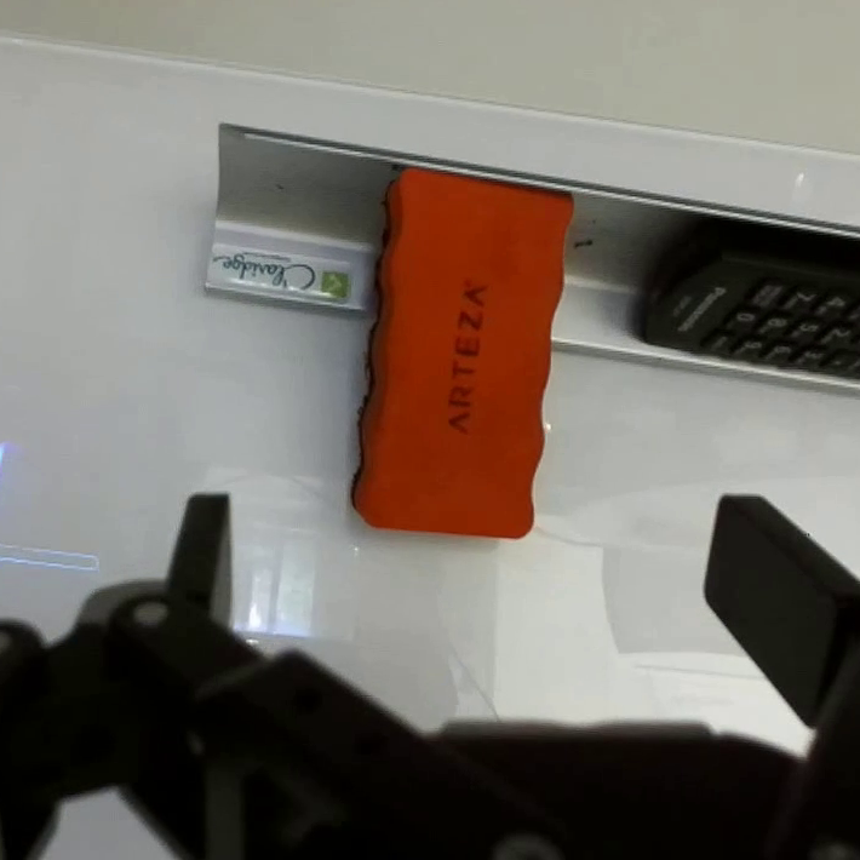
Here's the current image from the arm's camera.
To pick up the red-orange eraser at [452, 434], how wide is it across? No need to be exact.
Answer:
0.06 meters
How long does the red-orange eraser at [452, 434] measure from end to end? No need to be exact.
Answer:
0.11 meters
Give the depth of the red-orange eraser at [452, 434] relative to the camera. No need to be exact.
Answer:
0.28 meters
